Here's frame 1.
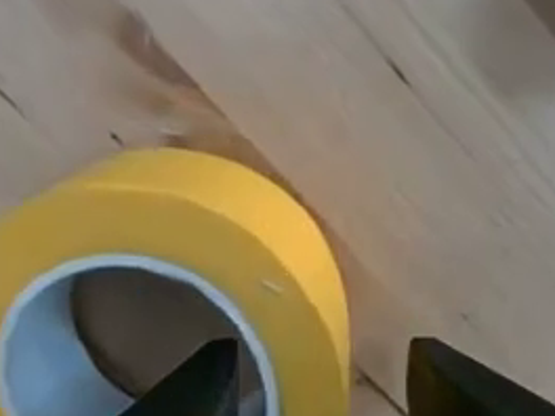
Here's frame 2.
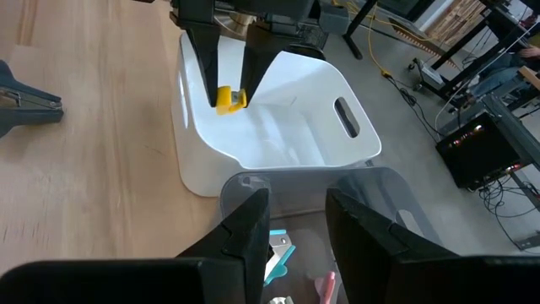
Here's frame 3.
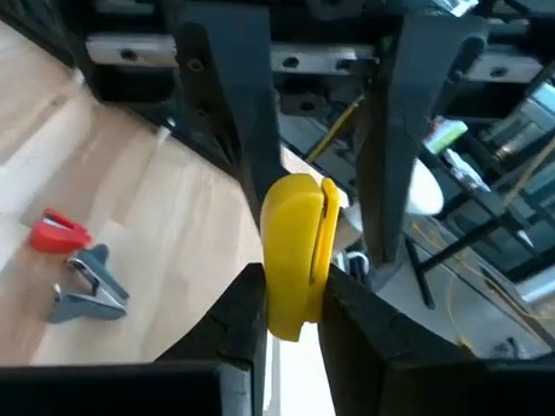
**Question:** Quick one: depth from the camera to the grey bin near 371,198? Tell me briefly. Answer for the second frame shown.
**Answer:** 0.294 meters.

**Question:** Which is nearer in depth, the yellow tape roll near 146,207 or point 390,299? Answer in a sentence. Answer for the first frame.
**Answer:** The yellow tape roll near 146,207 is the nearer one.

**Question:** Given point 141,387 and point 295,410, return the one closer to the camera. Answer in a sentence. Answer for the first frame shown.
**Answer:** Point 295,410 is in front.

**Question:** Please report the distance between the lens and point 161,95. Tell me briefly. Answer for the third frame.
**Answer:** 0.165 meters or so.

